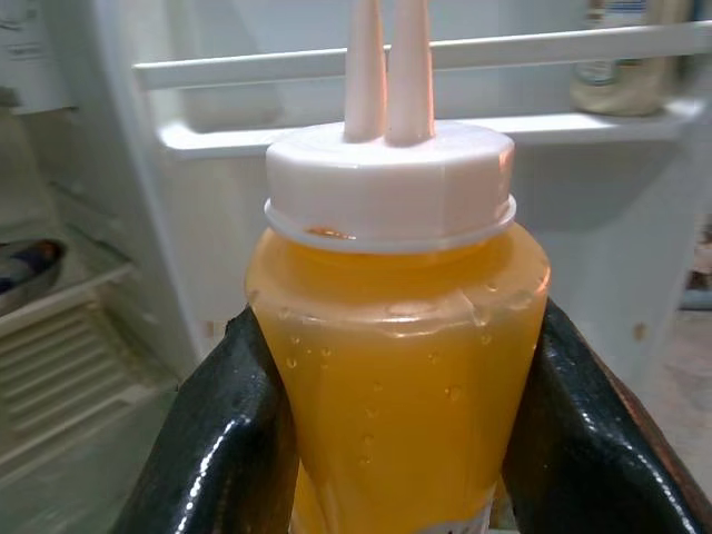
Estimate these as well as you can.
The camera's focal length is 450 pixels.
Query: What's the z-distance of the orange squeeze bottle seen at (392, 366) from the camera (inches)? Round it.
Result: 2
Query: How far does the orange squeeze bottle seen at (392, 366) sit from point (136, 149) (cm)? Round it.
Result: 28
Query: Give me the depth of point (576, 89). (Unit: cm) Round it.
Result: 25
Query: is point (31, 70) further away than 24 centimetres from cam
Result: Yep
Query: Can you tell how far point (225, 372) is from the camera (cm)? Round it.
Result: 6
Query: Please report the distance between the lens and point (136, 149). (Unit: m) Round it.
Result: 0.28
